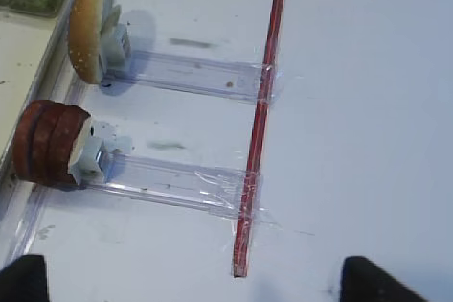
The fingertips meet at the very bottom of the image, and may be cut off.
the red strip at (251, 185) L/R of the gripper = right
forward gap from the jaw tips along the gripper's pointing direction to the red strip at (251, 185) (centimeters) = 24.8
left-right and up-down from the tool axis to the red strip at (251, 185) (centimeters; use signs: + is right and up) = (4.8, -8.4)
